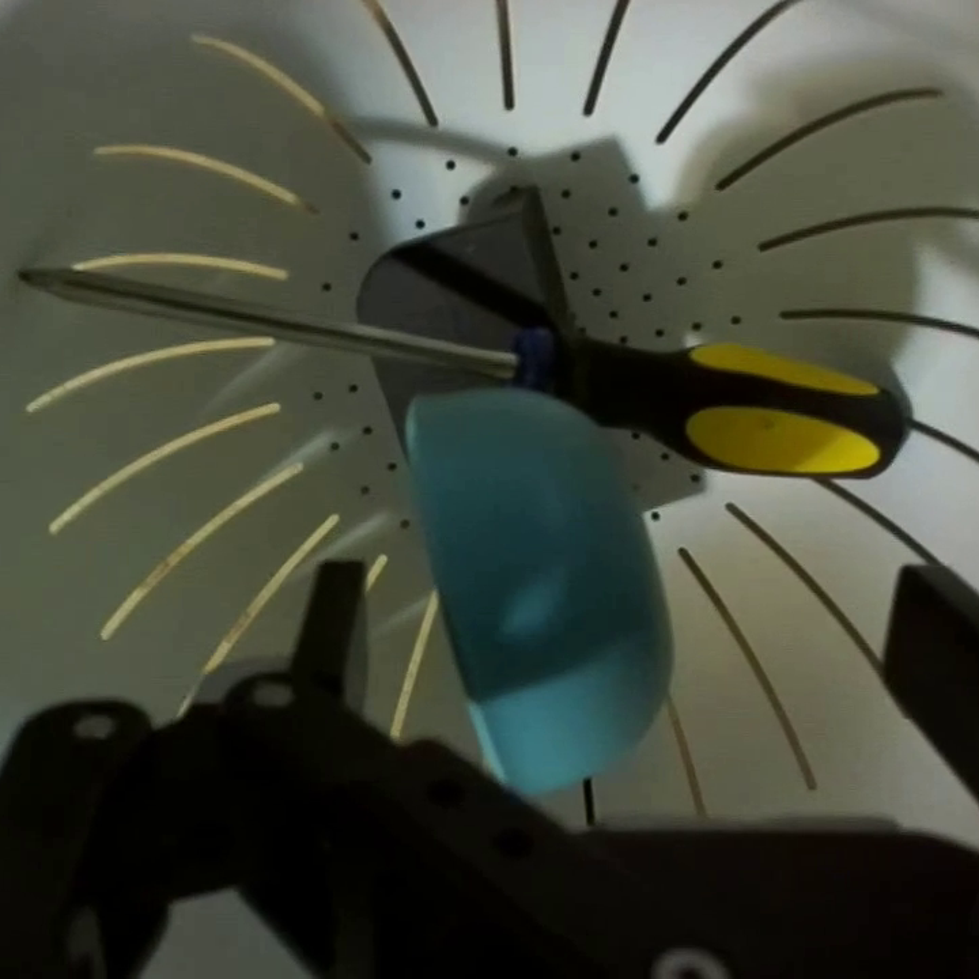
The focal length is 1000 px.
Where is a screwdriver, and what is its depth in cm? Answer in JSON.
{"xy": [756, 412], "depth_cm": 21.6}
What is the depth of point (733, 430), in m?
0.219
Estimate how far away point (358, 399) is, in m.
0.279
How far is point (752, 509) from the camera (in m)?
0.274
